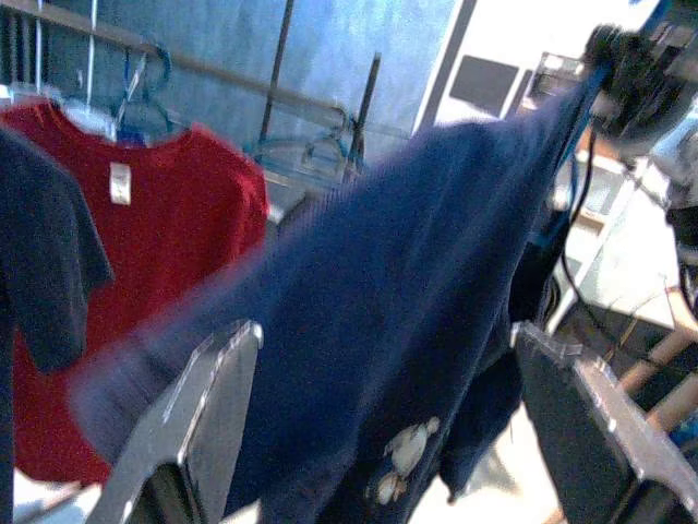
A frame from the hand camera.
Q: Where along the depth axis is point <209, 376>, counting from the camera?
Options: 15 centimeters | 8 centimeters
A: 8 centimeters
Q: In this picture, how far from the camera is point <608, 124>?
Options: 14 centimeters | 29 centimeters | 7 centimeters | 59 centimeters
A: 29 centimeters
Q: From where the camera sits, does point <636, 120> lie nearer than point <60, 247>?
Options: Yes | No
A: Yes
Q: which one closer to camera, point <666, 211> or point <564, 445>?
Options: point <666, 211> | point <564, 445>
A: point <564, 445>
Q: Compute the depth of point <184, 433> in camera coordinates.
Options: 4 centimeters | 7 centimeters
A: 7 centimeters
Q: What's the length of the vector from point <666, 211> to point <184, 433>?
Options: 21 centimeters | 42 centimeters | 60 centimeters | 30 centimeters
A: 42 centimeters
